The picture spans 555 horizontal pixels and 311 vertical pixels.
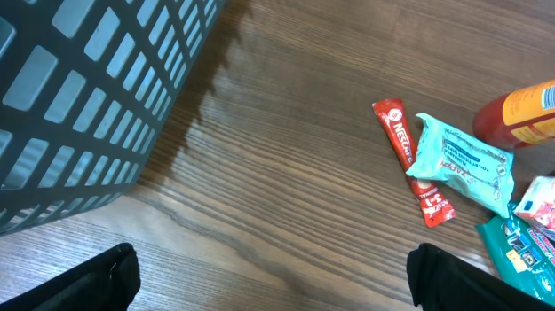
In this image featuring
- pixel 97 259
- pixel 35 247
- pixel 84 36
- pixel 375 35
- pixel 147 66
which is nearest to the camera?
pixel 97 259

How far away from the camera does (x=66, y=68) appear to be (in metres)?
0.141

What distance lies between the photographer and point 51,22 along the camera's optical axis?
0.400ft

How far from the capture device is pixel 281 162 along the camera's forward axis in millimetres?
327

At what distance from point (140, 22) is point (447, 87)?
341mm

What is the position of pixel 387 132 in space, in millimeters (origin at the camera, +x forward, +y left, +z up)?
(333, -128, 27)

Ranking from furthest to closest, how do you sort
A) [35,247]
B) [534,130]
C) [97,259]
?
1. [35,247]
2. [534,130]
3. [97,259]

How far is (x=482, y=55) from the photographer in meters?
0.361

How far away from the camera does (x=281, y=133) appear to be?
33.2 cm

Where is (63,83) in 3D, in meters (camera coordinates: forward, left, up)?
(0.144, 0.107, 0.036)

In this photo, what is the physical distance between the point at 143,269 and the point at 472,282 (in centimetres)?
31.3

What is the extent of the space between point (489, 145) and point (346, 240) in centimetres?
19.1

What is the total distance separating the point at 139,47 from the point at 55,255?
24.9 centimetres

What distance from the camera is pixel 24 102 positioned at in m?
0.127

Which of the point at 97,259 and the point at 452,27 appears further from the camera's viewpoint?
the point at 452,27

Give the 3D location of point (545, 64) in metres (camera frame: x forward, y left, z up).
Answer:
(0.363, -0.342, 0.117)

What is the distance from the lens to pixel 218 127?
329mm

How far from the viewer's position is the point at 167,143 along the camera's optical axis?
32.3cm

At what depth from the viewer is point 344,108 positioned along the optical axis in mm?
340

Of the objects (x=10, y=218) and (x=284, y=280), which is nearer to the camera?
(x=10, y=218)

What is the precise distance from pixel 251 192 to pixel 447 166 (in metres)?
0.210

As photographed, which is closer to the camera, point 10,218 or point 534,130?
point 10,218

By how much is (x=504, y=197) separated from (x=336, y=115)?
0.200m
